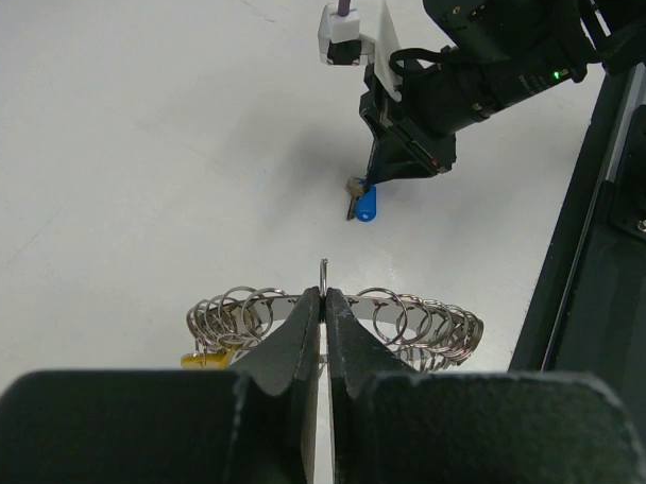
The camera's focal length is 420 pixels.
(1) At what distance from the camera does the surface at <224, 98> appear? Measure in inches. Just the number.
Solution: 18.6
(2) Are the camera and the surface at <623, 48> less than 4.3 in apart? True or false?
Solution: False.
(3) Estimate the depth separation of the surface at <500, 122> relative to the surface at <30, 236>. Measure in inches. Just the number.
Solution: 4.4
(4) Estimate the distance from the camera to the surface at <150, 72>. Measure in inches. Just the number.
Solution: 18.7
